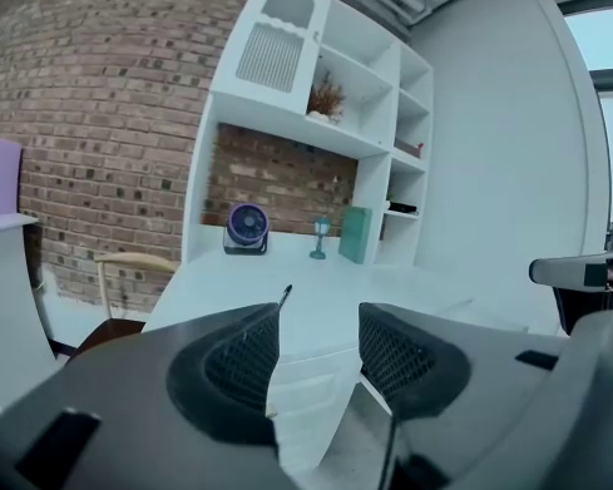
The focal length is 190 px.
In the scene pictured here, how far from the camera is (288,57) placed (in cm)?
43.3

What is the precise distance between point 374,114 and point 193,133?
84.0cm

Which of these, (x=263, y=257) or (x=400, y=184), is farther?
(x=400, y=184)

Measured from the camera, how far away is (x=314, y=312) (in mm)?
422

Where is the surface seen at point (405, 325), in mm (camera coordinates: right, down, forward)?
(45, 39, 81)

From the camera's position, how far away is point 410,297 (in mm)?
541

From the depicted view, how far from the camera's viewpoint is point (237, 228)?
2.206ft

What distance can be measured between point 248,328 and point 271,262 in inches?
24.18

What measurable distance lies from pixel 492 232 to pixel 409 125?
72.9 centimetres

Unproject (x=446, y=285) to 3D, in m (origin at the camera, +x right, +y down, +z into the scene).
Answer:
(0.562, 0.183, 0.663)

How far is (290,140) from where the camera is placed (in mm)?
818

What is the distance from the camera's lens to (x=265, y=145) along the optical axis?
0.782m

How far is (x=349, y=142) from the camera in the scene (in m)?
0.675

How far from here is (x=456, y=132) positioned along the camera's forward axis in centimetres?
74.4

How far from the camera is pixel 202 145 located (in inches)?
18.56

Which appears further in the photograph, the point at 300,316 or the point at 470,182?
the point at 470,182

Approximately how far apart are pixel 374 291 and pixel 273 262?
1.176 feet

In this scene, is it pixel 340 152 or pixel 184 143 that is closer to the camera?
pixel 184 143

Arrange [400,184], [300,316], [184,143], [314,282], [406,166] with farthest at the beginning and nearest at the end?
[400,184] > [406,166] > [184,143] > [314,282] > [300,316]

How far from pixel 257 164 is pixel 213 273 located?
52.9 centimetres

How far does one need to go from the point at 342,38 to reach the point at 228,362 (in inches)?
48.57

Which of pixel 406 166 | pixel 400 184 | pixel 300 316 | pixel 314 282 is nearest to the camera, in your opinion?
pixel 300 316

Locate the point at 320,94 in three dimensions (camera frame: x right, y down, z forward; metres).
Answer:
(0.049, -0.601, 0.611)
